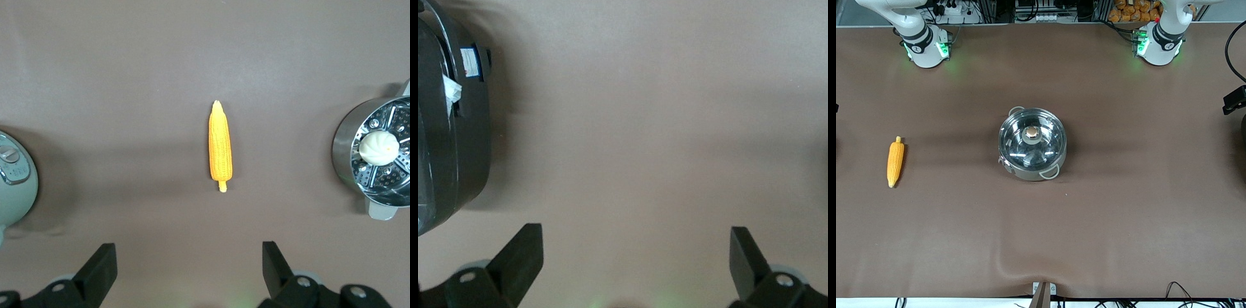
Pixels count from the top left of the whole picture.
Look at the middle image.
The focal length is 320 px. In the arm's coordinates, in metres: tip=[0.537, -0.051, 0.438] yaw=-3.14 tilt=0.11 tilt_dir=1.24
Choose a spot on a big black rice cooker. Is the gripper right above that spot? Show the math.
Big black rice cooker: pixel (433, 144)
Where the gripper would land: (659, 111)
Error right in the image ≈ -0.319 m
Error up in the image ≈ -0.018 m
Image right, in the arm's axes = (cos(yaw), sin(yaw)) = (cos(-3.14), sin(-3.14)) = (-1.000, -0.002)
Image up, in the arm's axes = (-sin(yaw), cos(yaw)) = (0.002, -1.000)
Move = error right × image right + error up × image up = -0.319 × (-1.000, -0.002) + (-0.018) × (0.002, -1.000) = (0.319, 0.019) m
Goal = tip + move = (0.537, -0.051) + (0.319, 0.019) = (0.856, -0.032) m
Length of the move = √(0.319² + 0.019²) = 0.320 m
Lined up (within 0.02 m)? 0.320 ≥ 0.02, so no
